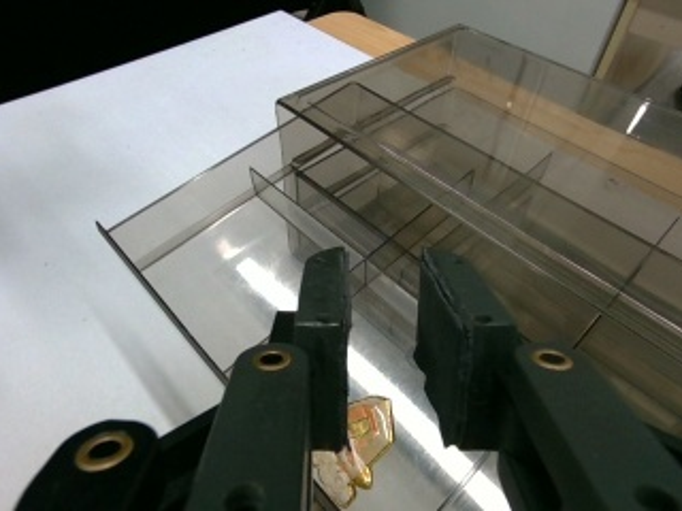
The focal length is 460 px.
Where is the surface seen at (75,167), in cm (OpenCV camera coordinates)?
(-19.5, -6.5, 33.9)

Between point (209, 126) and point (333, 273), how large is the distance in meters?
0.32

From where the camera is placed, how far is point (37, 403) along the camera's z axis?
0.725ft

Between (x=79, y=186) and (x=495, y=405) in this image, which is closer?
(x=495, y=405)

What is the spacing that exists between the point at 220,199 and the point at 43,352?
131 mm

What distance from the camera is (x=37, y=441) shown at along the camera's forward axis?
0.686 ft

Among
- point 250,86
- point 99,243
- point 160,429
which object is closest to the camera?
point 160,429

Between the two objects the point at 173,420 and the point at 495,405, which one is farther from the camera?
the point at 173,420

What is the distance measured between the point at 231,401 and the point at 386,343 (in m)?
0.19

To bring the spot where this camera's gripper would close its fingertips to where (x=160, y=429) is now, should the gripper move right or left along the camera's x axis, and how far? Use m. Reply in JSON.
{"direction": "left", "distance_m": 0.093}

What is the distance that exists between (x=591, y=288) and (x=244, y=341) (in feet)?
0.55

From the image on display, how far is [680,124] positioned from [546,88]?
0.06m

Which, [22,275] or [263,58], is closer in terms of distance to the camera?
[22,275]

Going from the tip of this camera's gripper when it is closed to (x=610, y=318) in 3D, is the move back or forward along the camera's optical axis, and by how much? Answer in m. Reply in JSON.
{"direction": "forward", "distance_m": 0.022}

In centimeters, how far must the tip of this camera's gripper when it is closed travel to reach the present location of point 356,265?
11.5

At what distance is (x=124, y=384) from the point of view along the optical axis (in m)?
0.23

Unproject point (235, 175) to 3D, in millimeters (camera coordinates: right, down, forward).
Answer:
(-46, -35, 203)

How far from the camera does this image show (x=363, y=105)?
0.23m

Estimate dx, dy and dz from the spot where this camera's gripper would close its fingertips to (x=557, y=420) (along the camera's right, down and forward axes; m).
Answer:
(0.017, 0.014, -0.056)

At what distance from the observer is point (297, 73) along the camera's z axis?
16.91 inches

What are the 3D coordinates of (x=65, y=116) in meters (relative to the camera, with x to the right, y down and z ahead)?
(-0.229, -0.116, 0.383)

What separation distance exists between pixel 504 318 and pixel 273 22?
1.682 feet

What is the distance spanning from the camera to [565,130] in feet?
0.81

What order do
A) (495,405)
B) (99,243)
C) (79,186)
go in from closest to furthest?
(495,405), (99,243), (79,186)

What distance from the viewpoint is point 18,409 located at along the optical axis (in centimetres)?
21.9

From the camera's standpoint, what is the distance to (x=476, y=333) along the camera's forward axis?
73 mm

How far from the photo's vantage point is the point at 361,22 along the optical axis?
0.55m
